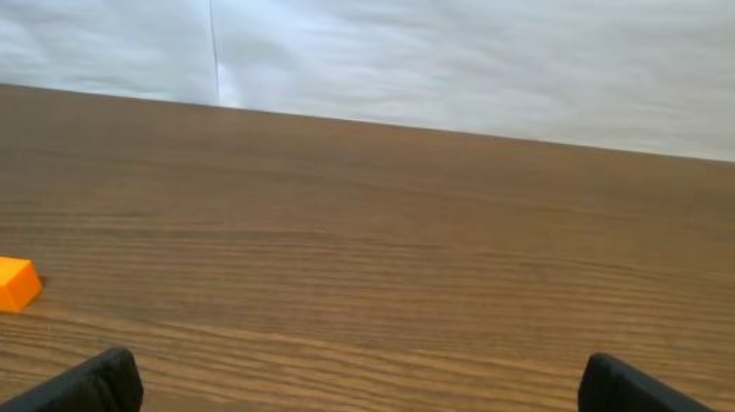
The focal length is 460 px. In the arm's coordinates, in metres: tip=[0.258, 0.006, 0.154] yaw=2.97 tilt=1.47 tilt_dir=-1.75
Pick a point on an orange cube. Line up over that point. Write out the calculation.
Orange cube: at (6, 285)
Where the gripper would land: below the picture
Gap right in the picture ≈ -0.227 m
Gap up in the picture ≈ 0.161 m
Picture right, in the arm's axes = (cos(yaw), sin(yaw)) = (cos(2.97), sin(2.97)) = (-0.985, 0.171)
Picture up, in the arm's axes = (-sin(yaw), cos(yaw)) = (-0.171, -0.985)
Move = gap right × picture right + gap up × picture up = -0.227 × (-0.985, 0.171) + 0.161 × (-0.171, -0.985) = (0.196, -0.197) m
Target = tip + move = (0.258, 0.006) + (0.196, -0.197) = (0.454, -0.191) m
Length of the move = √(0.196² + (-0.197)²) = 0.278 m
Lined up already (within 0.02 m)? 0.278 ≥ 0.02, so no
